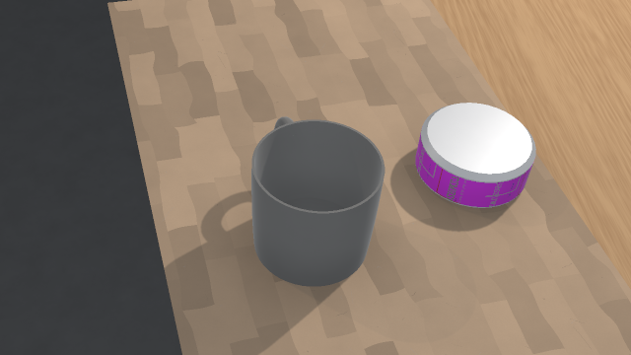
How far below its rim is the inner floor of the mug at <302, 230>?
2.8 inches

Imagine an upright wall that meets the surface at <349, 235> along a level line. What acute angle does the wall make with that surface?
1°

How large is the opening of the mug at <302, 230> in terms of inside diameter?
3.2 inches

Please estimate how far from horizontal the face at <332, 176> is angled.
88°

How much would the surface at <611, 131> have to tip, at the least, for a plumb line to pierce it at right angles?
0°

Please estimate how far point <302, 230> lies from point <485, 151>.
6.6 inches

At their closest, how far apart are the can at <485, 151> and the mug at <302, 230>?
2.4 inches

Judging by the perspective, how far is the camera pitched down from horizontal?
45°

